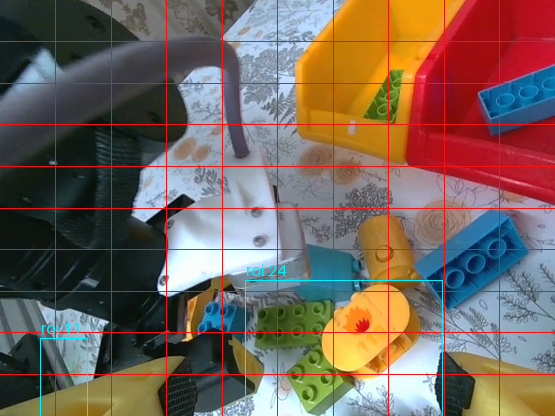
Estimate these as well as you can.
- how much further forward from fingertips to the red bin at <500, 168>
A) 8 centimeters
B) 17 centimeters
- B
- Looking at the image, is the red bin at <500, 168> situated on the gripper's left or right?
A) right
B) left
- A
